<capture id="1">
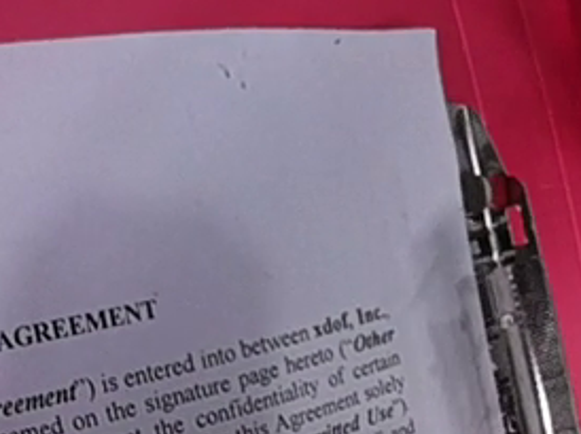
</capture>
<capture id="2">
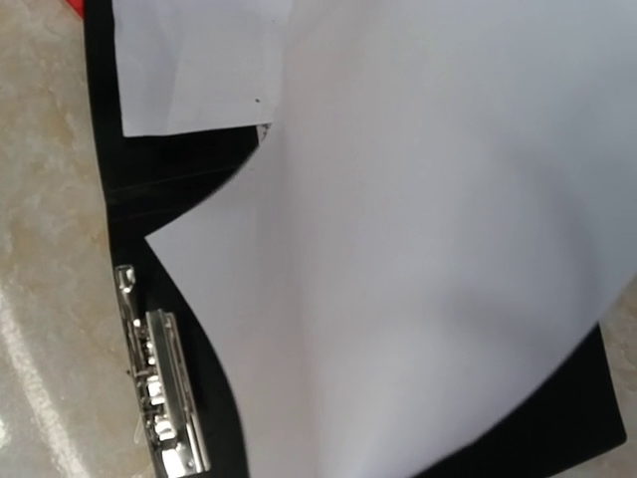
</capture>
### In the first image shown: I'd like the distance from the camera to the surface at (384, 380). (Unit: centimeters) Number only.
12.7

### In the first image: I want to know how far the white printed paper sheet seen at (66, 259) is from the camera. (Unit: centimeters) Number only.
10.8

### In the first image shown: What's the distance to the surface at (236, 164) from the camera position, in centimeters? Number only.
12.2

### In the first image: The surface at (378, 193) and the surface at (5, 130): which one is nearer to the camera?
surface at (5, 130)

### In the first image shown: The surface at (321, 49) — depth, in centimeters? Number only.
13.3

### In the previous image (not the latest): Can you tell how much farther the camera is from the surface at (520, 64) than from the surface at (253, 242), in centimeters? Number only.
3.8

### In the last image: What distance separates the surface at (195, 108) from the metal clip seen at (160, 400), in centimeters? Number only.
18.8

